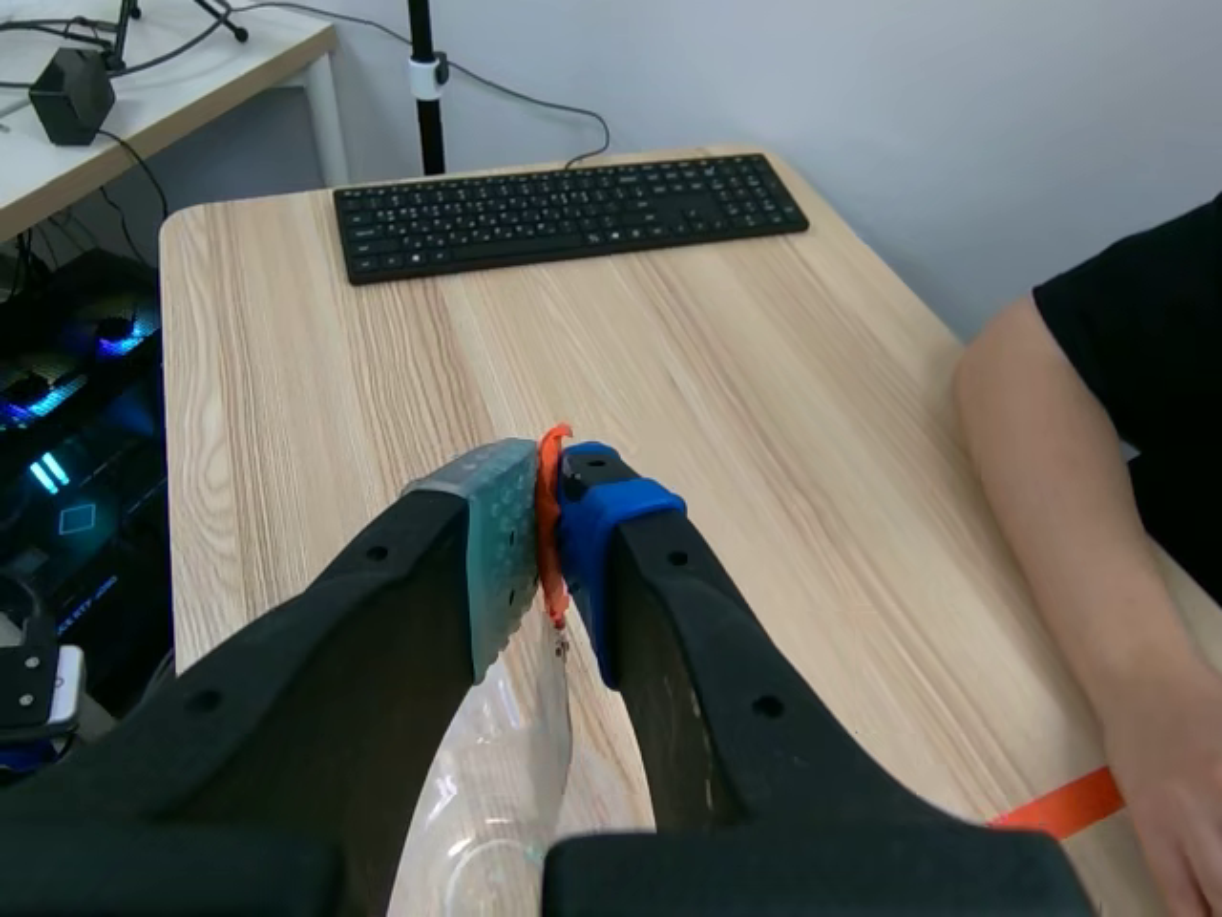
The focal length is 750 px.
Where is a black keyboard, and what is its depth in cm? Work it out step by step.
Position in the image: (451, 224)
Edges: (343, 237), (780, 185)
Span in pixels = sqrt((780 - 343)**2 + (237 - 185)**2) = 440 px
Physical span ~ 40.3 cm
Distance = focal length * physical span / span in pixels = 750 * 40.3 / 440 = 68.7 cm
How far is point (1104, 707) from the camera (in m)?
0.398
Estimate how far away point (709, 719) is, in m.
0.065
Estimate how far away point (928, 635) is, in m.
0.436
